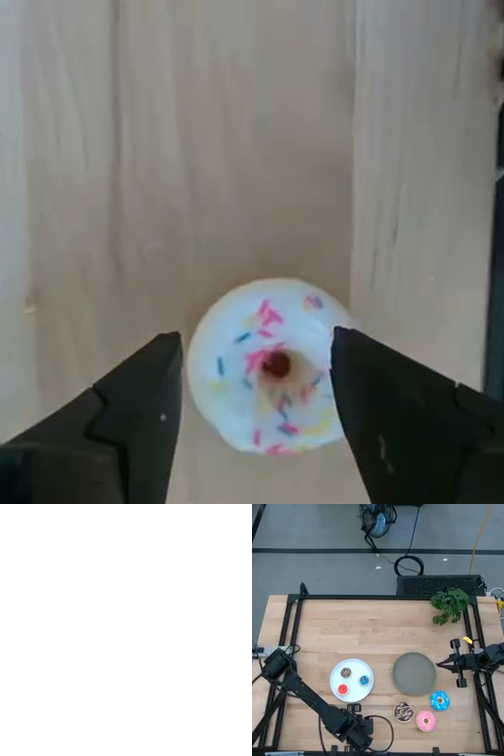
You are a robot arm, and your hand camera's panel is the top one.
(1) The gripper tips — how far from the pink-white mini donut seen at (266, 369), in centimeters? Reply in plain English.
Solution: From the end effector fingertips to the pink-white mini donut seen at (266, 369) it is 2.3 cm.
